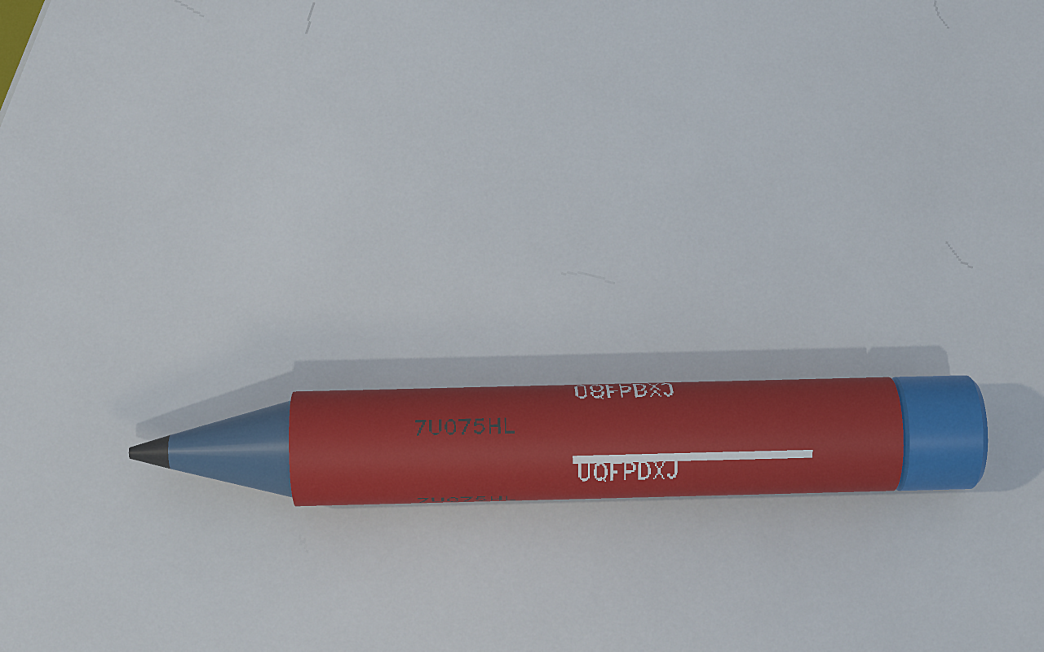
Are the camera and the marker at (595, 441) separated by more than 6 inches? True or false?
true
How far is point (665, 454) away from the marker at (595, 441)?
0.4 inches
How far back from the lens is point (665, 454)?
11.5 inches
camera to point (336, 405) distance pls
11.6 inches
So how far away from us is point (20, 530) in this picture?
11.9 inches
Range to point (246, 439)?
11.5 inches
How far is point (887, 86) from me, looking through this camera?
13.2 inches
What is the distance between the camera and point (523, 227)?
12.8 inches
